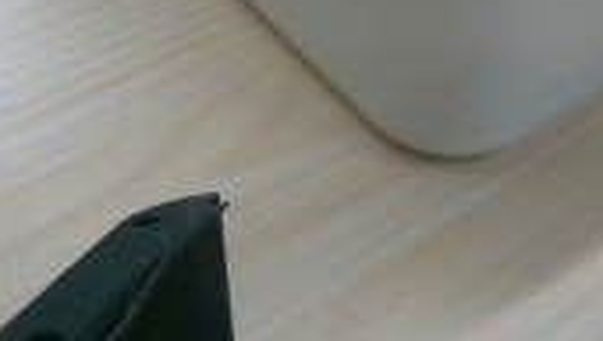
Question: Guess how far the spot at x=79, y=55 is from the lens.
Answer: 263 millimetres

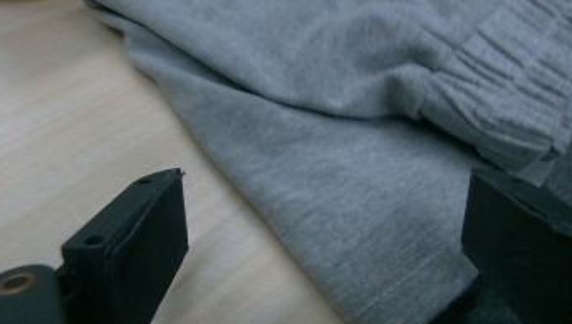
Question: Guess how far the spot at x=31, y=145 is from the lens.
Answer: 129 millimetres

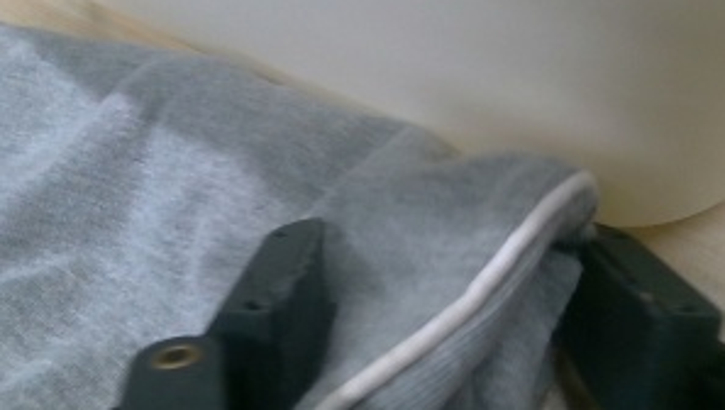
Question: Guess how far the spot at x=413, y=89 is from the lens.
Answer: 109 millimetres

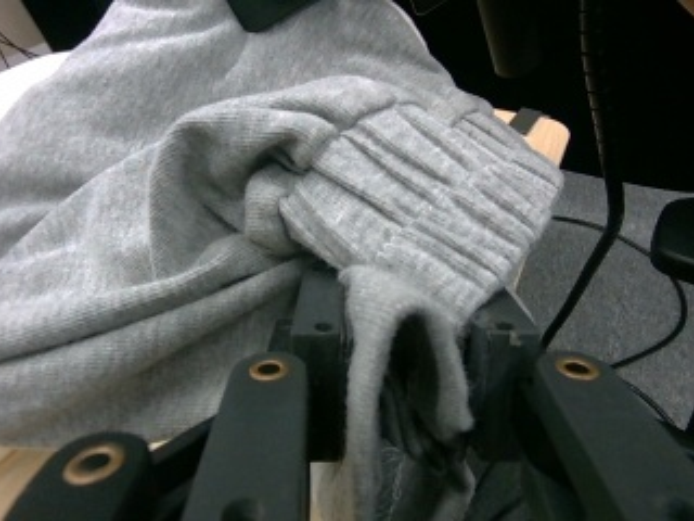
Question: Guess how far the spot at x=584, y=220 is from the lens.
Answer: 1302 millimetres

